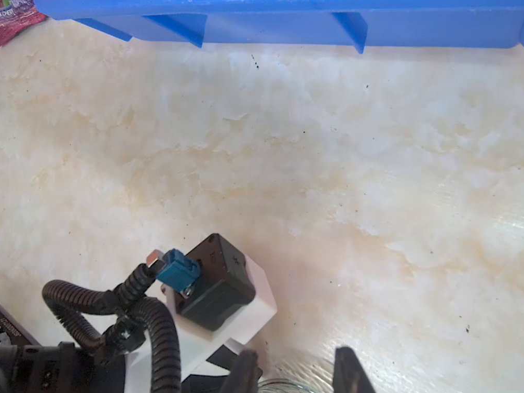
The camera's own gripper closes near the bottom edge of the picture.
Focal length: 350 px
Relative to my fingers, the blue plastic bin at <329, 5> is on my right.
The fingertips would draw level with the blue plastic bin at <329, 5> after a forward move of 12.1 cm.
